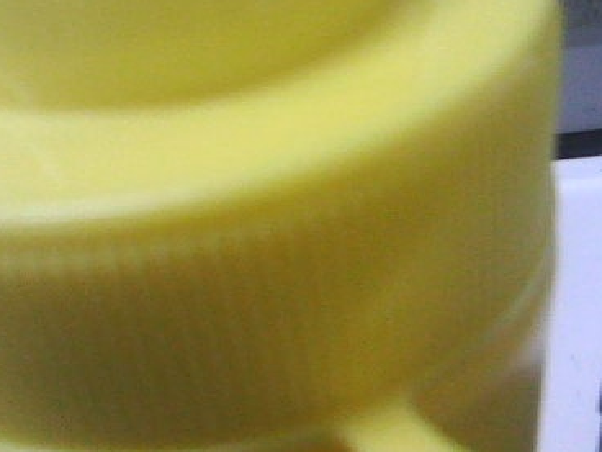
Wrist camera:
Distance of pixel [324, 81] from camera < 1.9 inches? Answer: No.
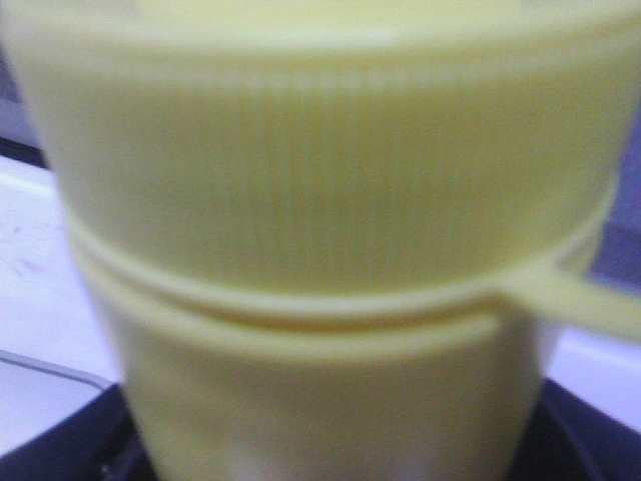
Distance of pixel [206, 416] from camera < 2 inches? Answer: No.
